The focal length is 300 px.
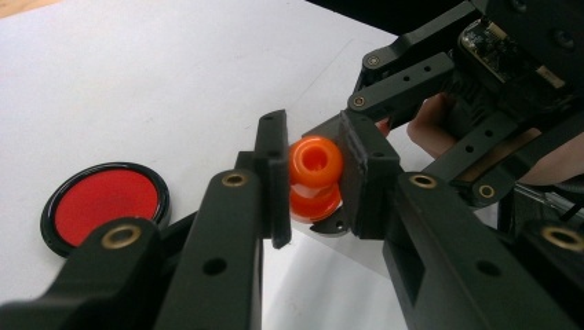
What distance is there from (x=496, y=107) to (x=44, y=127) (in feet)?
0.947

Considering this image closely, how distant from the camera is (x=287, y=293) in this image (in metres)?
0.178

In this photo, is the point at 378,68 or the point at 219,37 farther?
the point at 219,37

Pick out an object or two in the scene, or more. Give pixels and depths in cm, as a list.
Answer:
- orange stamp [314, 178]: 10.0 cm

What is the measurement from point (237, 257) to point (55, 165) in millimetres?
216

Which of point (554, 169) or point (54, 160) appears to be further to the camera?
point (54, 160)

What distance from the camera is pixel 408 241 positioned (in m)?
0.077

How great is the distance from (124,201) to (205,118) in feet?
0.330

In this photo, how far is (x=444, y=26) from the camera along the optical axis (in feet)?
0.432

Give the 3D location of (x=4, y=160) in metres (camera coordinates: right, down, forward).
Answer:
(-0.194, -0.003, 0.200)

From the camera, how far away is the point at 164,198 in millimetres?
189

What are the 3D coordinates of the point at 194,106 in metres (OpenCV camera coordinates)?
(-0.086, -0.052, 0.265)

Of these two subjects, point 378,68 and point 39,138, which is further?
point 39,138

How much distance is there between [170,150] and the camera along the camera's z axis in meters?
0.230

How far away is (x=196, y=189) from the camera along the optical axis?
0.212 meters

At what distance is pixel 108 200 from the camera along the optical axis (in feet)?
0.601

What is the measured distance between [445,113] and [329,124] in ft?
0.284

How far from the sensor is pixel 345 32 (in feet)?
1.326
